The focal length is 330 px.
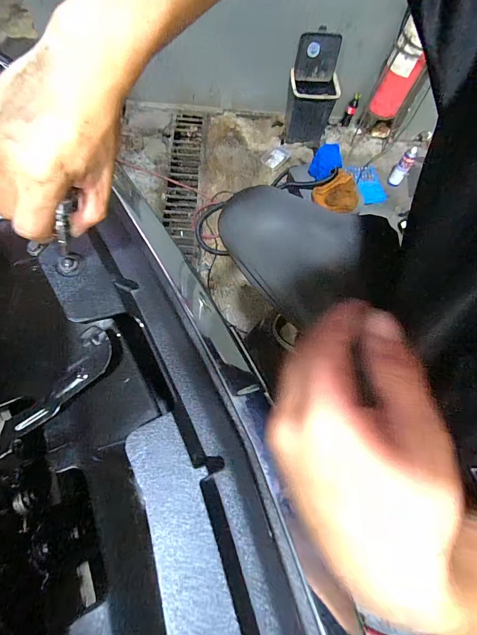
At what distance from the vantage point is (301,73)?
5.029ft

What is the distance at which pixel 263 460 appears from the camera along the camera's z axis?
0.322 meters

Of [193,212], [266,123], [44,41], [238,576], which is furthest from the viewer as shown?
[266,123]

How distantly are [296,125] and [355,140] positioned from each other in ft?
1.110

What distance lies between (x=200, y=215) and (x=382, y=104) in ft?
3.486

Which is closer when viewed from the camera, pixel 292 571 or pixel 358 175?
pixel 292 571

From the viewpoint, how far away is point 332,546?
19.3 cm

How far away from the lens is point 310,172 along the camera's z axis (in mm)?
1388

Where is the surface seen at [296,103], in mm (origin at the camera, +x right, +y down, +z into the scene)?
(305, -1121, 1634)

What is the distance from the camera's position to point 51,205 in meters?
0.211

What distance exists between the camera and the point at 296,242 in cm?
43.4

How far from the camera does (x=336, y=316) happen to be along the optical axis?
18.3 cm

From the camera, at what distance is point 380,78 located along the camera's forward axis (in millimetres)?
1549

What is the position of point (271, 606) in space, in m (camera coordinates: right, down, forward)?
(0.022, 0.195, 0.249)

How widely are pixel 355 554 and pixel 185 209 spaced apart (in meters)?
1.594

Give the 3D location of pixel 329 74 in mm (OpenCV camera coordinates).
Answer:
(456, -1221, 1557)

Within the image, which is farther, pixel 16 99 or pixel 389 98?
pixel 389 98

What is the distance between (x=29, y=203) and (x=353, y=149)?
1943 millimetres

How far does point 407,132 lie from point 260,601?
6.784ft

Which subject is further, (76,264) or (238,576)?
(76,264)

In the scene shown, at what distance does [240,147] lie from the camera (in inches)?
67.96

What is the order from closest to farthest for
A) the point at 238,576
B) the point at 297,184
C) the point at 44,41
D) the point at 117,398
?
the point at 44,41 < the point at 238,576 < the point at 117,398 < the point at 297,184

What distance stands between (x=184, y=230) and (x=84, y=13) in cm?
138.7
